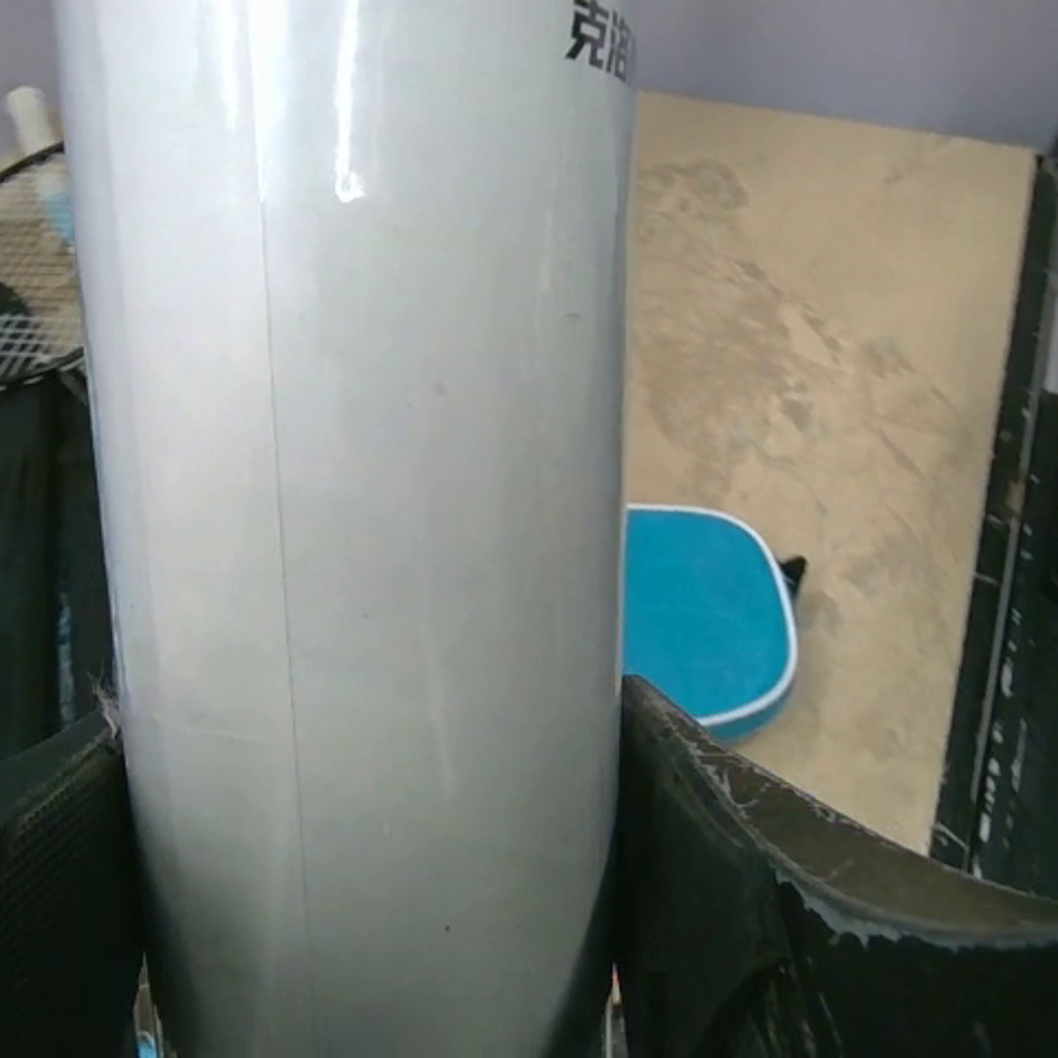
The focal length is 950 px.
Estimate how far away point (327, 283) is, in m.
0.082
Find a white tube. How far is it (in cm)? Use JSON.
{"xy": [351, 155], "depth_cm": 8.0}
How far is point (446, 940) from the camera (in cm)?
9.6
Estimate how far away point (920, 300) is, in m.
0.535
